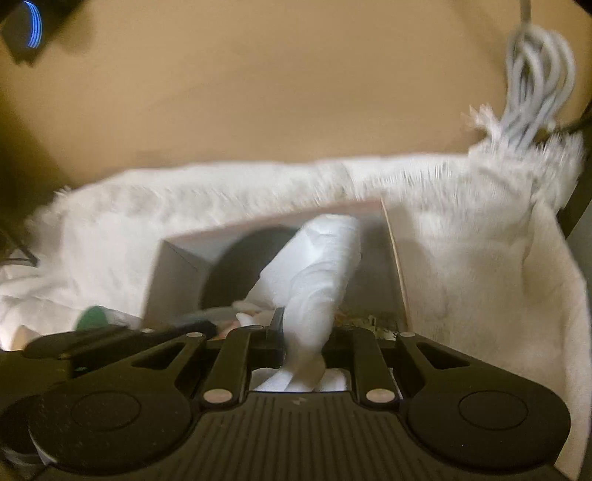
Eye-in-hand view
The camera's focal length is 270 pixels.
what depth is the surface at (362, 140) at Around 8.5 inches.
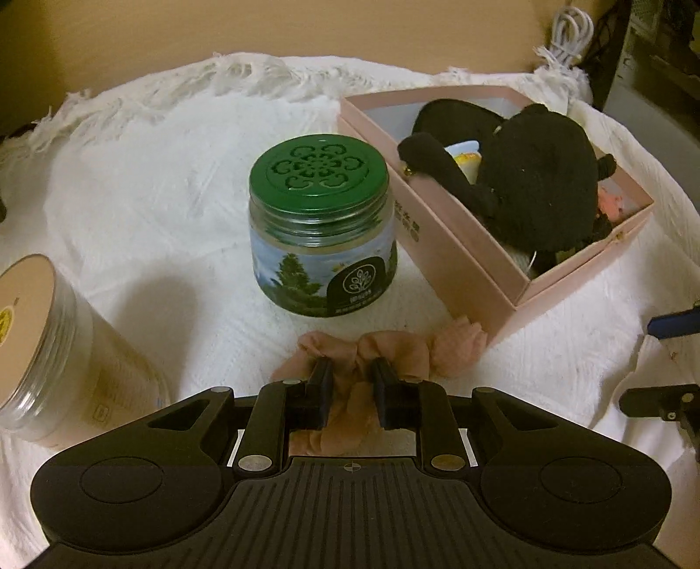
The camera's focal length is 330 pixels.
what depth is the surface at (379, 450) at Around 5.8 inches.
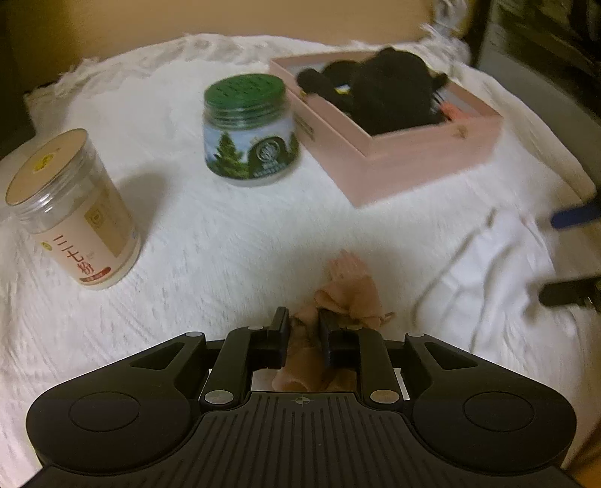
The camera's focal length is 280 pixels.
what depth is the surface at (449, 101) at Around 11.3 inches.
